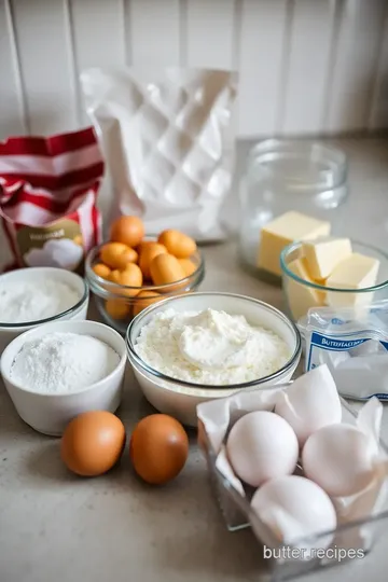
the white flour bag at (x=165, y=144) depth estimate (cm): 105.7
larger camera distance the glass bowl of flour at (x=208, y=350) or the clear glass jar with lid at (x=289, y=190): clear glass jar with lid
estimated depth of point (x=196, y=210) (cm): 108.0
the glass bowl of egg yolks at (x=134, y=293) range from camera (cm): 92.3
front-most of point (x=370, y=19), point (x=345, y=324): point (x=345, y=324)
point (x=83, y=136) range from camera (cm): 105.5
